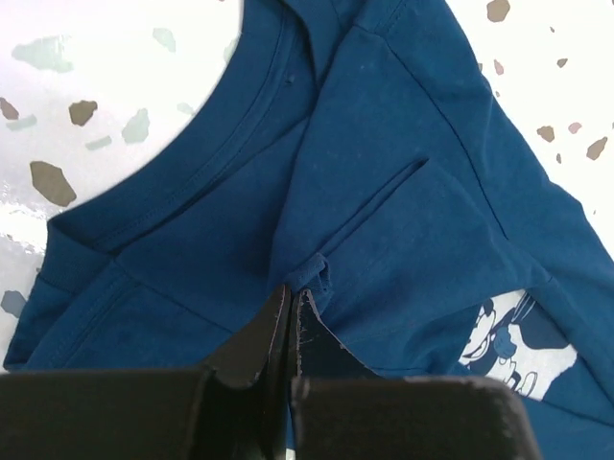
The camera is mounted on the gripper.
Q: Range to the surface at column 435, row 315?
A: 22.8 cm
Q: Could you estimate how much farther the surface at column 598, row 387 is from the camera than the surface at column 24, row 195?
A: 19.0 cm
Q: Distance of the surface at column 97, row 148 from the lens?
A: 16.1 cm
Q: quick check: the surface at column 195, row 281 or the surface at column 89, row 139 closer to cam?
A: the surface at column 89, row 139
